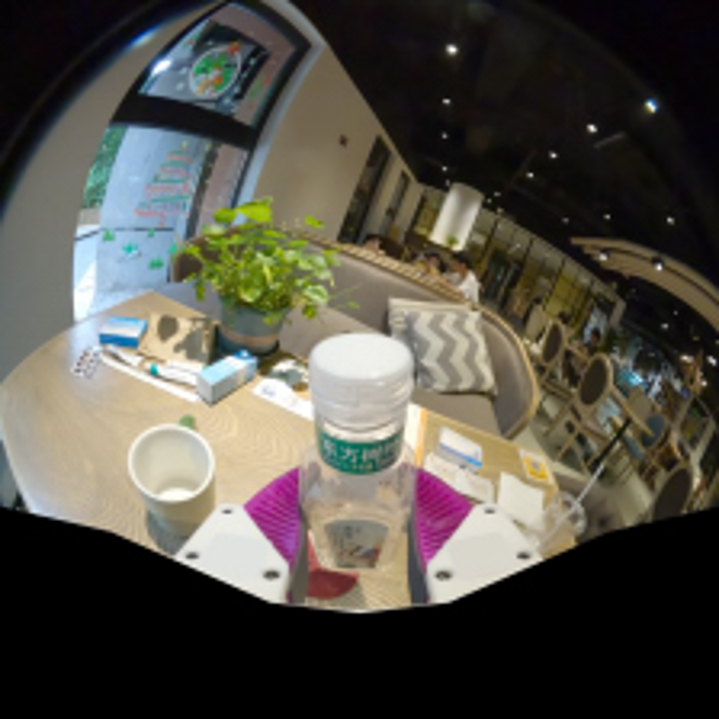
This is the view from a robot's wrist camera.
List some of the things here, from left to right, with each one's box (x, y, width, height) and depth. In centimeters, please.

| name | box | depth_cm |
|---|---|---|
| white cup | [128, 424, 87, 112] | 22.9 |
| gray sofa | [170, 238, 369, 199] | 140.9 |
| green potted plant | [180, 199, 160, 157] | 41.5 |
| blue and white box | [196, 350, 61, 54] | 39.2 |
| gray chevron pillow | [408, 311, 90, 84] | 116.2 |
| blue and white box | [437, 427, 44, 45] | 46.7 |
| wooden chair | [523, 305, 26, 38] | 320.8 |
| clear plastic cup | [526, 491, 61, 64] | 26.8 |
| wooden chair | [533, 321, 35, 64] | 236.3 |
| wooden chair | [546, 353, 67, 106] | 168.2 |

